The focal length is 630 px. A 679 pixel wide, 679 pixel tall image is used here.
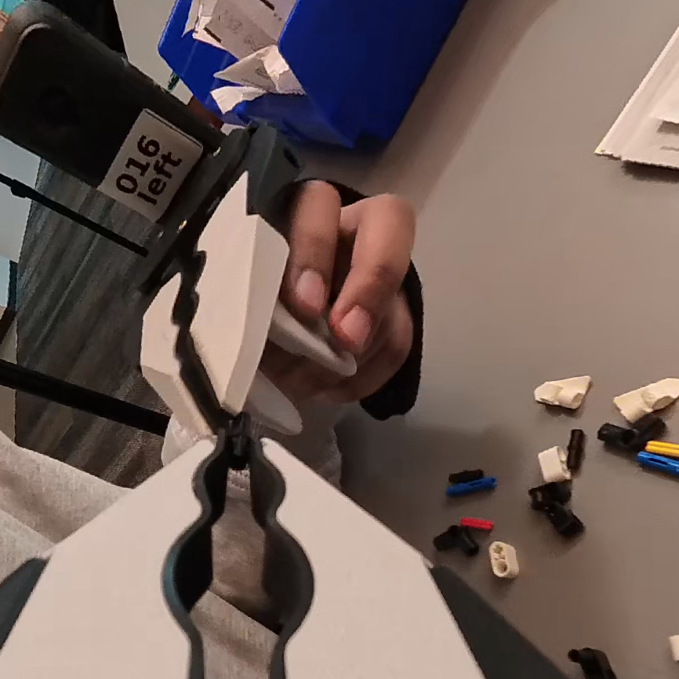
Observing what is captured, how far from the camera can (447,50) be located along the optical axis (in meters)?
0.456

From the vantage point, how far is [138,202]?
0.279 m

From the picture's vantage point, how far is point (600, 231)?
32.0 centimetres

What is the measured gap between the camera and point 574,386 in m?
0.289

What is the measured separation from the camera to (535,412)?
30.1 cm

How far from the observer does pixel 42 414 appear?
2.930 metres

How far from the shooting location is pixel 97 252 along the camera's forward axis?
3.200 m

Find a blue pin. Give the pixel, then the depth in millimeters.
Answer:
(673,466), 246 millimeters

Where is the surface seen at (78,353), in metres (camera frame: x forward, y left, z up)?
(2.910, 1.240, -0.070)

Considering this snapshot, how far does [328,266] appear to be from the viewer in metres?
0.222
